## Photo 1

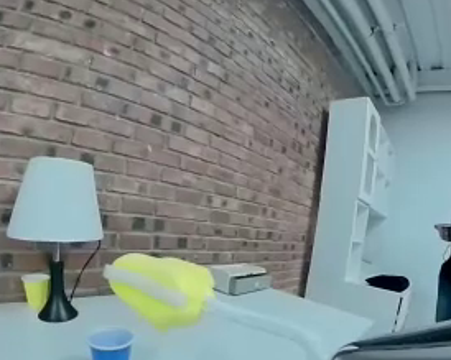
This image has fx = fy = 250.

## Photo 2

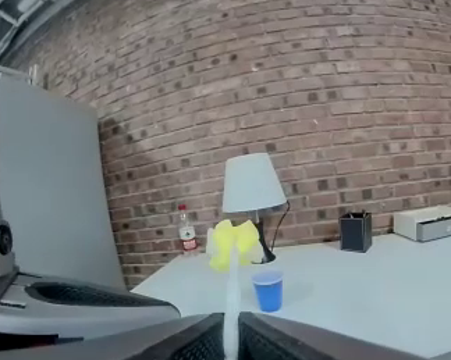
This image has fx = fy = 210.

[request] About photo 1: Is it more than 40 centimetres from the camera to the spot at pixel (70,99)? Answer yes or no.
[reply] Yes
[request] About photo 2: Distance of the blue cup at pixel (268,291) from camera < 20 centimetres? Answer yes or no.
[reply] No
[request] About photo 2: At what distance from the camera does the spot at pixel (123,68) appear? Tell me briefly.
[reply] It's about 99.3 centimetres away.
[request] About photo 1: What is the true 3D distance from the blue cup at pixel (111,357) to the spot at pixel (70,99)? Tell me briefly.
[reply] 69.3 centimetres
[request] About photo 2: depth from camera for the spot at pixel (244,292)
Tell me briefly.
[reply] Depth: 48.4 centimetres.
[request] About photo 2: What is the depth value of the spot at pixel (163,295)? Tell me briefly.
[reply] Roughly 52.9 centimetres from the viewpoint.
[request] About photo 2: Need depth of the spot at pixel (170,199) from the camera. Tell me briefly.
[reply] Somewhere near 92.9 centimetres.
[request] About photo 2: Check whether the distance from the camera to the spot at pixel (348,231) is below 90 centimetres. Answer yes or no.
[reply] Yes
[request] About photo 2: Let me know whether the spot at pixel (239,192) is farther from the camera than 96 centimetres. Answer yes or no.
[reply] No
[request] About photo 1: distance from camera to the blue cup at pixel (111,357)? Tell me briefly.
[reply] Around 27.7 centimetres.
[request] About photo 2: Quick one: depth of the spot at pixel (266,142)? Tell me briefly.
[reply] About 83.8 centimetres.
